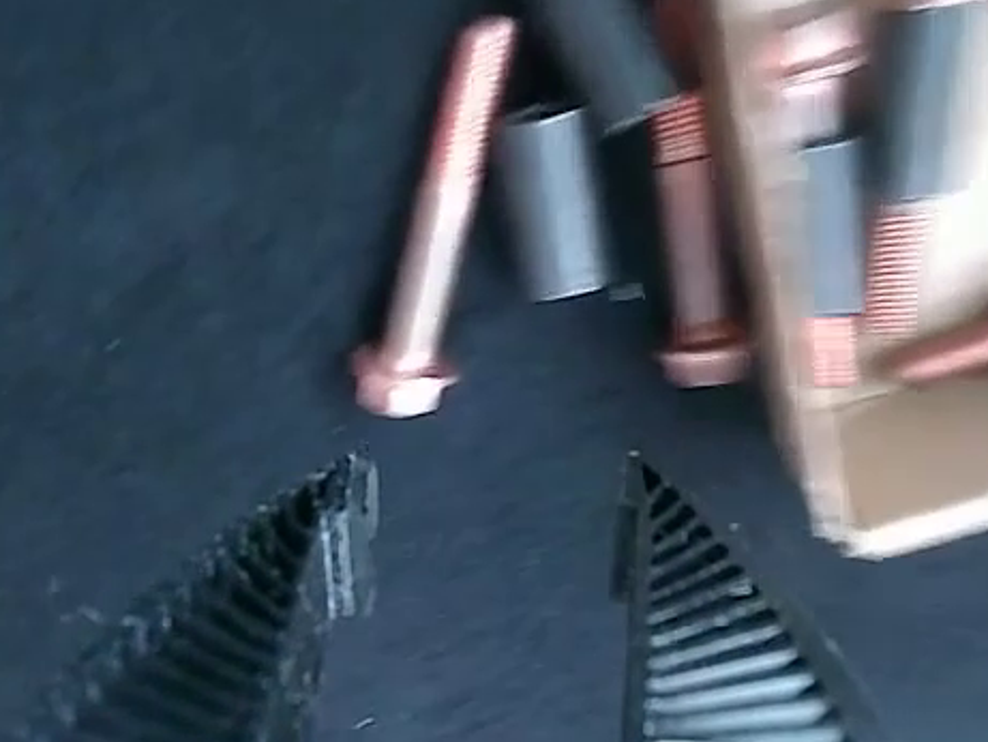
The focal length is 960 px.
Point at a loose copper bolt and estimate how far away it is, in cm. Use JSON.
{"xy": [438, 221], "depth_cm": 19.6}
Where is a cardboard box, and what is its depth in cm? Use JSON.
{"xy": [974, 459], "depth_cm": 19.4}
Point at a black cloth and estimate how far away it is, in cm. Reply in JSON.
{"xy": [11, 157], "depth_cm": 19.4}
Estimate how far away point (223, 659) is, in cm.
9.4
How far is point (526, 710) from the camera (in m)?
0.251
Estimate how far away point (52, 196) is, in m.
0.197
